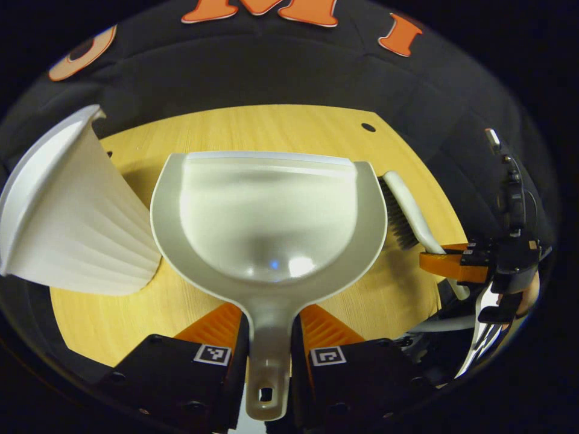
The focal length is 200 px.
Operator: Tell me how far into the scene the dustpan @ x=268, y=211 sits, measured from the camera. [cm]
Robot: 16.7
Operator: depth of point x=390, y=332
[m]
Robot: 0.210
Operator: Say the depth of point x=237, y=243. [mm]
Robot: 156
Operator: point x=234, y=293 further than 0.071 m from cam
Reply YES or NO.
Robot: YES
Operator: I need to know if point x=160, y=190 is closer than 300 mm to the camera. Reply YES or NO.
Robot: YES
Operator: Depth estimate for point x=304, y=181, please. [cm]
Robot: 17.6
